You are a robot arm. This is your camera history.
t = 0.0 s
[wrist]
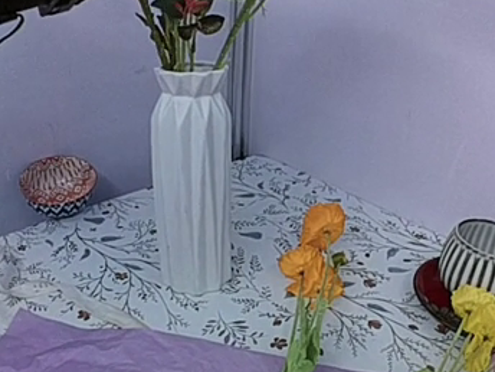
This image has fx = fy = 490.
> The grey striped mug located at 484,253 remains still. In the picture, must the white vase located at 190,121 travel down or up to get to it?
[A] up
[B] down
[B]
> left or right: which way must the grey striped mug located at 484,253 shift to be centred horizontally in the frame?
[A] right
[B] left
[B]
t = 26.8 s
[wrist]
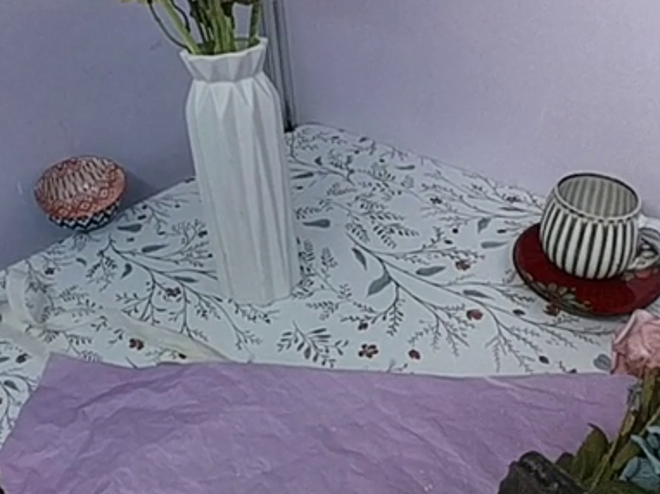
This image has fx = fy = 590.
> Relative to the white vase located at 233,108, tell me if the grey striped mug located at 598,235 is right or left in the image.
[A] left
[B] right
[B]
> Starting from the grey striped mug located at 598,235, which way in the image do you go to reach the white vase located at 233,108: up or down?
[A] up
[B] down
[A]
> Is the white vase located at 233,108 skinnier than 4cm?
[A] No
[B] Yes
[A]
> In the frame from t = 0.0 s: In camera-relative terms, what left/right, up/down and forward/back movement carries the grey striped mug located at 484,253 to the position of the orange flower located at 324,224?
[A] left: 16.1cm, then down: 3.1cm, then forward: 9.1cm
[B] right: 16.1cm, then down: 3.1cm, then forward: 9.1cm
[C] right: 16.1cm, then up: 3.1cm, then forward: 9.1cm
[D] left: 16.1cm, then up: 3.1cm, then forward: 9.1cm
[D]
